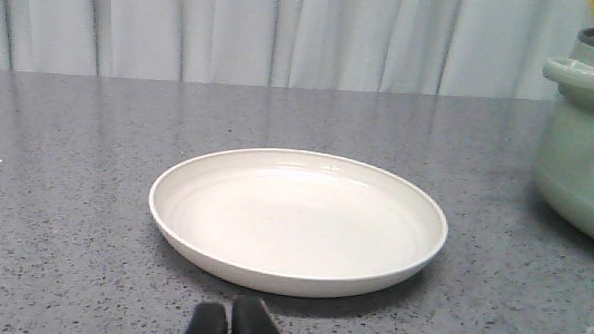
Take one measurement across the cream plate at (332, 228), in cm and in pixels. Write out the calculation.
True size: about 18.5 cm
Opposite edges: (148, 202), (443, 244)
Size in pixels = sqrt((443 - 148)^2 + (244 - 202)^2) = 298 px
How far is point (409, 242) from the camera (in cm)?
36.3
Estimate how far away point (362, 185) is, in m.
0.432
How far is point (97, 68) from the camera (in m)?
0.800
